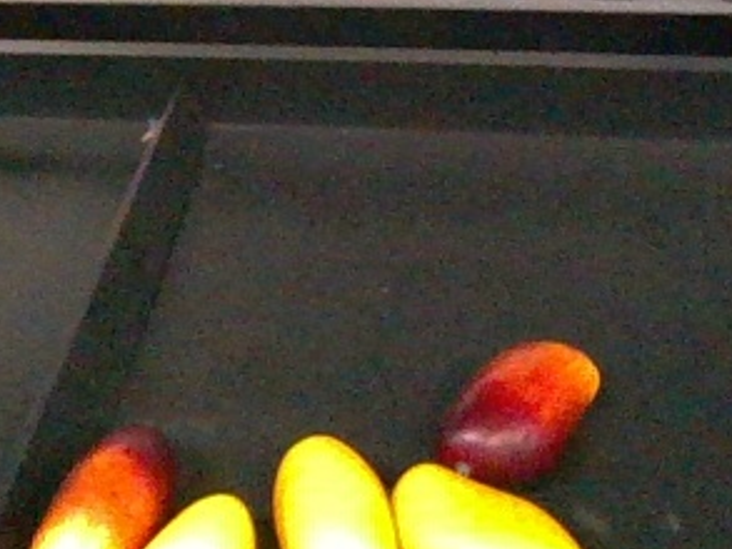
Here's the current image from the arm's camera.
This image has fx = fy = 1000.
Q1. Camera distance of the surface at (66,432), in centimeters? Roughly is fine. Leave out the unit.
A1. 58

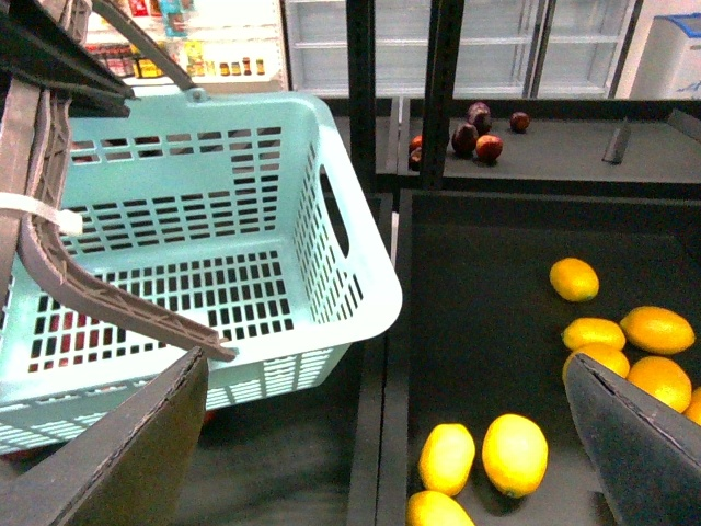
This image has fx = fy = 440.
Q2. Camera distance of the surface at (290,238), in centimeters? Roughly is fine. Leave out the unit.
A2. 61

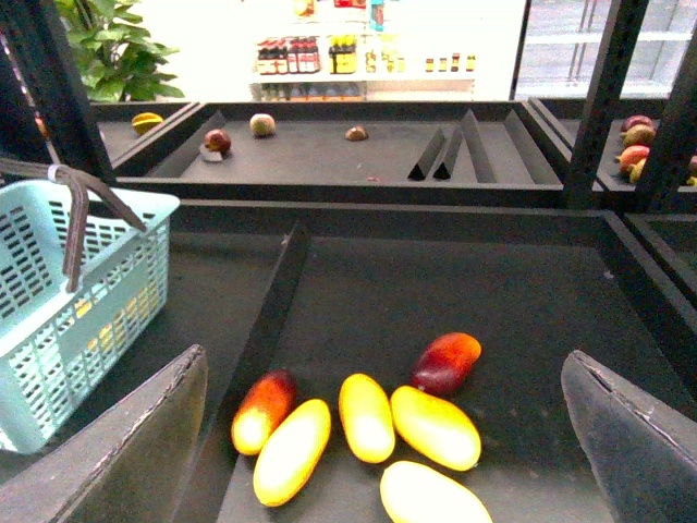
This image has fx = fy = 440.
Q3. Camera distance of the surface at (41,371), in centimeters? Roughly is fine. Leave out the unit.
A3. 47

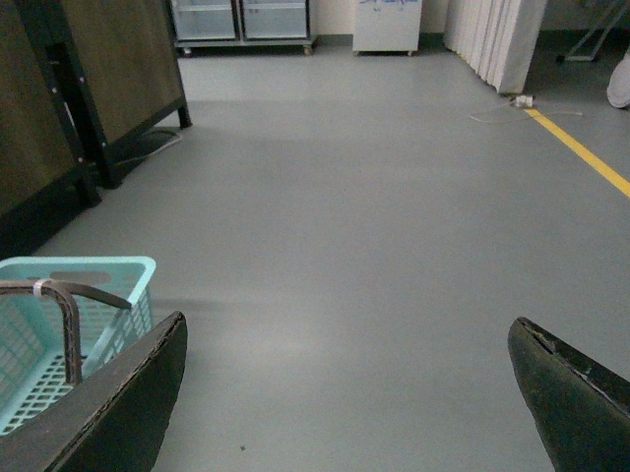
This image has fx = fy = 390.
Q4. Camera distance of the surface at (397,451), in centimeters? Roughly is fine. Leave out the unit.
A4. 59

